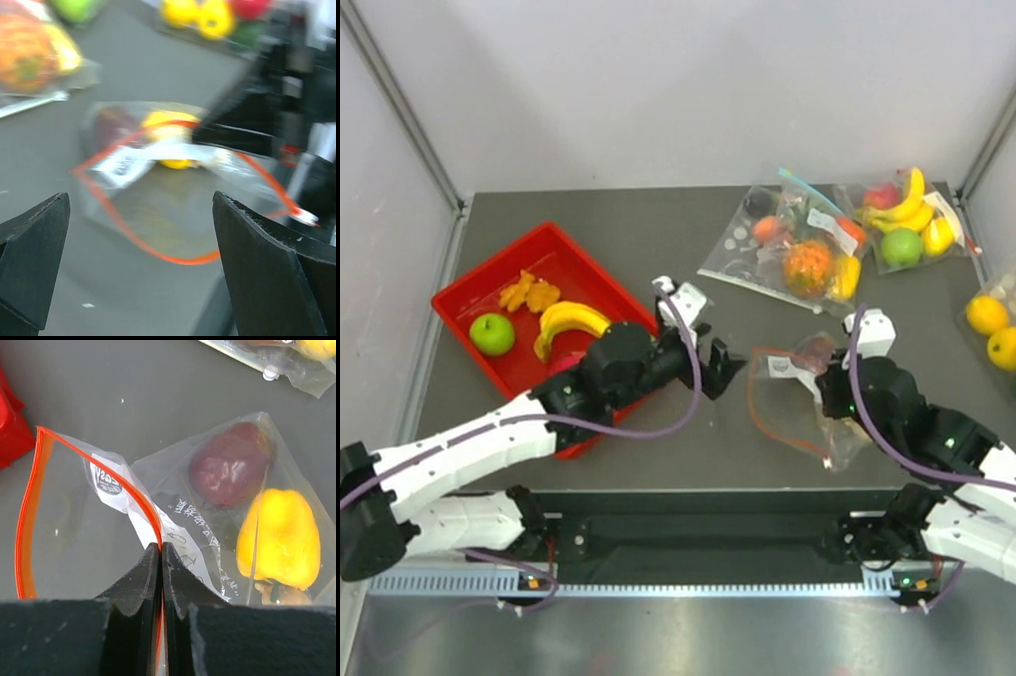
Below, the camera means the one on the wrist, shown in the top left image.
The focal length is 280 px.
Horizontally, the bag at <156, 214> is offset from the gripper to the right.
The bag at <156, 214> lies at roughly 15.7 in from the camera.
